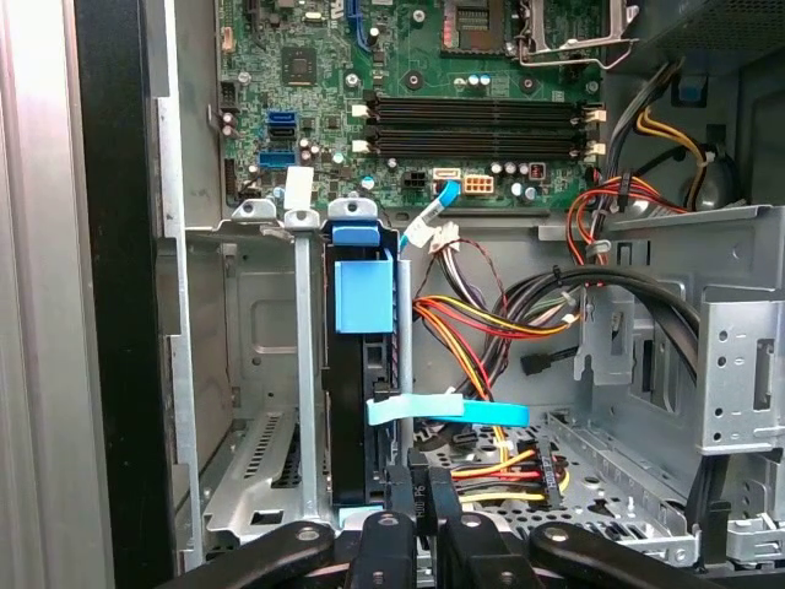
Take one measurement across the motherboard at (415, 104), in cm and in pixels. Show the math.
True span ≈ 23.1 cm
Edges: (221, 104), (595, 104)
Span in the image = 595 − 221 = 374 px
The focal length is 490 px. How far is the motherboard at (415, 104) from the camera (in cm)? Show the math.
Distance from the camera = focal length × true span / span in the image = 490 × 23.1 / 374 = 30.3 cm
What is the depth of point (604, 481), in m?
0.251
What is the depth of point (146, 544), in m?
0.157
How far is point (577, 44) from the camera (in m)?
0.292
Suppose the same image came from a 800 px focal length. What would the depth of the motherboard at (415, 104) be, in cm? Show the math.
Distance from the camera = focal length × true span / span in the image = 800 × 23.1 / 374 = 49.4 cm
